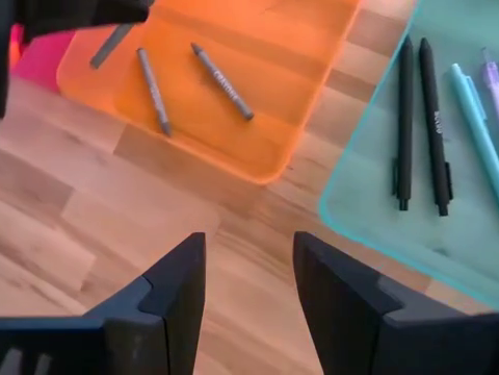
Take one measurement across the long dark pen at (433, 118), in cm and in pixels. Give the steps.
Real size ~ 14.5 cm
Edges: (424, 38), (445, 214)
Apparent size = sqrt((445 - 424)**2 + (214 - 38)**2) = 177 px
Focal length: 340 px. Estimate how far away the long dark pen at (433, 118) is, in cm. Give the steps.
Depth = focal length * real size / apparent size = 340 * 14.5 / 177 = 27.9 cm
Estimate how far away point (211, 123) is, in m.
0.302
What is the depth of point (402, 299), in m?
0.063
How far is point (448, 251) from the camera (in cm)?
26.4
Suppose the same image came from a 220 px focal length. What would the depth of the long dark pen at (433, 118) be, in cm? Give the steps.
Depth = focal length * real size / apparent size = 220 * 14.5 / 177 = 18.0 cm
